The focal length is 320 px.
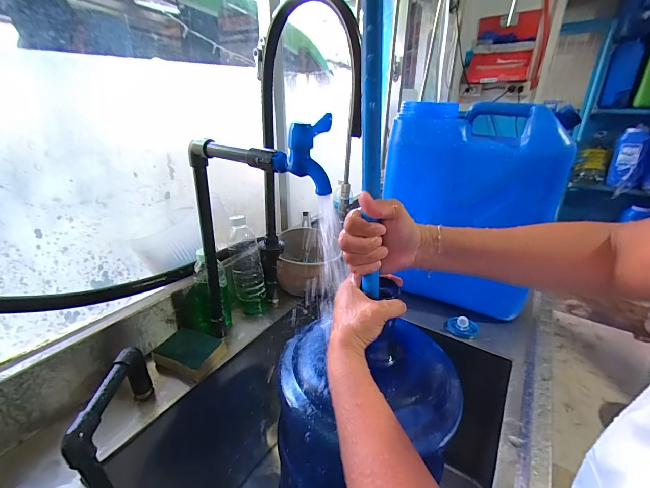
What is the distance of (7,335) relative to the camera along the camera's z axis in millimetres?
513

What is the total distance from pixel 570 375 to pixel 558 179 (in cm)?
163.4

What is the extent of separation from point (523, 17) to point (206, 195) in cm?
206.2

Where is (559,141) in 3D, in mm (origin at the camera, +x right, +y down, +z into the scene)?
(394, -172, 541)

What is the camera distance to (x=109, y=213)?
1.952 feet

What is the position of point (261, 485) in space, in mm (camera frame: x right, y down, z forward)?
(-142, 540, 722)

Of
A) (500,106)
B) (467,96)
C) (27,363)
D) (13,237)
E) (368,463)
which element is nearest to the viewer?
(368,463)

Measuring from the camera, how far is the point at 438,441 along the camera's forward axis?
0.375m

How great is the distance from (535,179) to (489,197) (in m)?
0.075

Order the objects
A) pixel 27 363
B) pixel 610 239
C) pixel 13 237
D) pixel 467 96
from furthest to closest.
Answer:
1. pixel 467 96
2. pixel 13 237
3. pixel 27 363
4. pixel 610 239

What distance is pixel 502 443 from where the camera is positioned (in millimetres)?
440

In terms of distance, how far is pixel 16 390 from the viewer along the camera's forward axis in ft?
1.366

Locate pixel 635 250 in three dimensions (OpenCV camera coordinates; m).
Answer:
(0.305, 0.006, 0.317)

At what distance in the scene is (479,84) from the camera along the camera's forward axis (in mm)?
1947

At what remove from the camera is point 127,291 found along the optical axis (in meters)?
0.511

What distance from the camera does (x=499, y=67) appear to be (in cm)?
176.4

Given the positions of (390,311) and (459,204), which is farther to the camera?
(459,204)

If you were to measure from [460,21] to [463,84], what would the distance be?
0.353 m

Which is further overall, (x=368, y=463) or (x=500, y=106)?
(x=500, y=106)

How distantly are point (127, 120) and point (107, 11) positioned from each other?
16.7cm

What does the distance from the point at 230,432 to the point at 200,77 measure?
2.655ft

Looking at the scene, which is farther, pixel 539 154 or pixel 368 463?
pixel 539 154

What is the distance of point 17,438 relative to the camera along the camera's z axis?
1.407 feet
